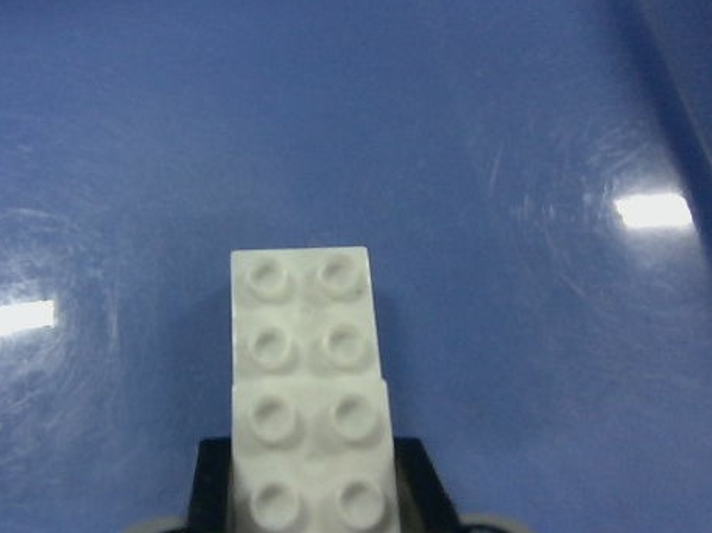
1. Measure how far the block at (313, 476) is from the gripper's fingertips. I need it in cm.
2.1 centimetres
